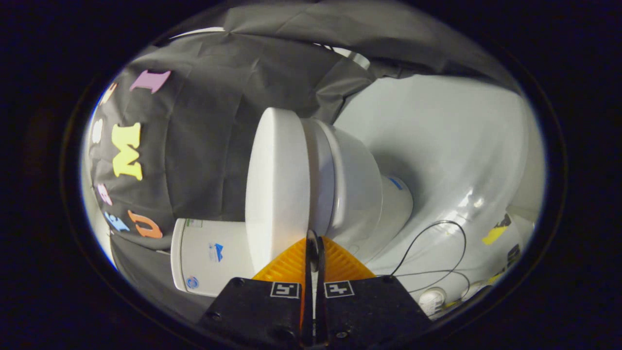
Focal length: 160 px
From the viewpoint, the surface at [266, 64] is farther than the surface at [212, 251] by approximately 22.9 centimetres.
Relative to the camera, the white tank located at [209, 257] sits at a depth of 34.6 centimetres.
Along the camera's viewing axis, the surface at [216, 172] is 86.6 centimetres out.
